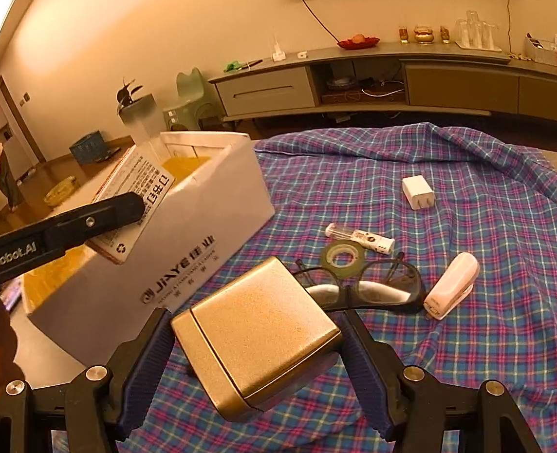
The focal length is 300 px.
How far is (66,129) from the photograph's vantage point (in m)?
3.12

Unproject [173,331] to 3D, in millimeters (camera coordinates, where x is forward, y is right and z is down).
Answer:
(103, -39, 40)

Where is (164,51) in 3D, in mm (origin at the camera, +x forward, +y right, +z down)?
(1913, -848, -1368)

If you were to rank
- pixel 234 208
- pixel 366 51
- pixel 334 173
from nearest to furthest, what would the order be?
pixel 234 208 < pixel 334 173 < pixel 366 51

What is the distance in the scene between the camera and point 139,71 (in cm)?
212.4

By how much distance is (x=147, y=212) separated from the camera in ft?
0.57

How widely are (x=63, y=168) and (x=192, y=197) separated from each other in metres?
4.18

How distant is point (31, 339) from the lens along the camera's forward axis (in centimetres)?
33.0

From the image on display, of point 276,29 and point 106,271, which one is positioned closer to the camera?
point 106,271

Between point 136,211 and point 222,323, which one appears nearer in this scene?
point 222,323

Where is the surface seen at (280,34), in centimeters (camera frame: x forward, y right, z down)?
(157.2, 3.6, -117.6)

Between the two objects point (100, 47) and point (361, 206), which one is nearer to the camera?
point (361, 206)

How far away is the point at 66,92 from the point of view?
2641 mm

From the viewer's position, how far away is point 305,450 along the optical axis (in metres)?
0.17

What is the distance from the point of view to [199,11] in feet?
5.26

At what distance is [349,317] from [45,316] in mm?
252

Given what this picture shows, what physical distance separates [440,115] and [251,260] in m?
1.47

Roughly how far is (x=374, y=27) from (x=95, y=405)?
1.82 metres

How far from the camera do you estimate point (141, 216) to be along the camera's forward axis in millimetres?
167

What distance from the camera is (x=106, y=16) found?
179.6 cm

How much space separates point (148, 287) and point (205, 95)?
2022 millimetres

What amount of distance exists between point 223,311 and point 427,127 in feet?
1.36

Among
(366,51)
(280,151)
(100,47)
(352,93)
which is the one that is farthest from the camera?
(100,47)
